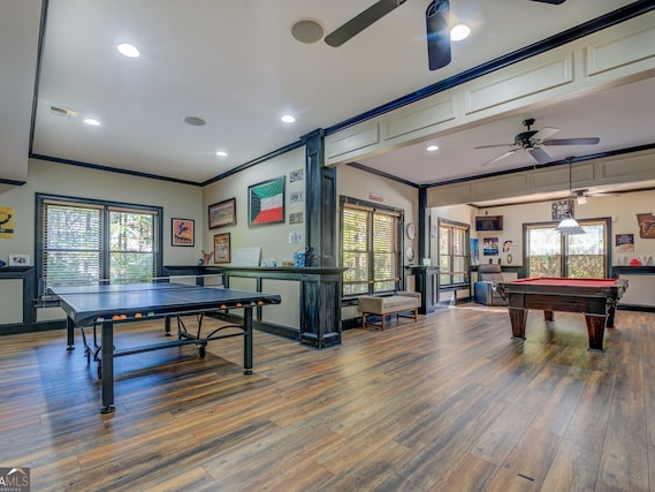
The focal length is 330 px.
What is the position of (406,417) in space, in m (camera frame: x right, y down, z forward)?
(0.57, 1.23, 2.38)

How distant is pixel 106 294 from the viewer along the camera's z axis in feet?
11.2

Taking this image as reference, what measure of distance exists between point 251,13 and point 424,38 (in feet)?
4.39

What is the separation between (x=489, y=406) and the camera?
2.57 m

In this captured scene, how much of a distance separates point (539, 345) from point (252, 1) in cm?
497

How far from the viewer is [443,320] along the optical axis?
6279 mm

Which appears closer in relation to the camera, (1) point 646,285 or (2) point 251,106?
(2) point 251,106

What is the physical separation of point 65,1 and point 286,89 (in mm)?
1790

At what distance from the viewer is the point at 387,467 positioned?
1.81m

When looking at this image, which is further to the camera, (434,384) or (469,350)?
(469,350)

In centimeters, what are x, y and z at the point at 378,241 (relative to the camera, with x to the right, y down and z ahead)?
(96, -9, 632)

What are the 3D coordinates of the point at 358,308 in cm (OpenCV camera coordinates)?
(53, 107, 569)

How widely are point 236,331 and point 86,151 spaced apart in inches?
145

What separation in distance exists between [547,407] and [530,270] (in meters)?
7.91

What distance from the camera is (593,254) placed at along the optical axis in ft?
27.4

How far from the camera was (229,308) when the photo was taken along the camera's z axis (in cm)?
291

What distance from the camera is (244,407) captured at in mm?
2537

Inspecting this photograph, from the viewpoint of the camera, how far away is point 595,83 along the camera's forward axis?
7.99ft

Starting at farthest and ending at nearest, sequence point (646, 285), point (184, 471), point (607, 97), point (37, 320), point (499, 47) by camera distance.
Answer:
1. point (646, 285)
2. point (37, 320)
3. point (607, 97)
4. point (499, 47)
5. point (184, 471)

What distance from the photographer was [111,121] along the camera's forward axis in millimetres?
4100

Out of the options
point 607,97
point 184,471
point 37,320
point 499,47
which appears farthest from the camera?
point 37,320

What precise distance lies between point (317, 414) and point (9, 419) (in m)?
2.16

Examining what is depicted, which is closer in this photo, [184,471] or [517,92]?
[184,471]
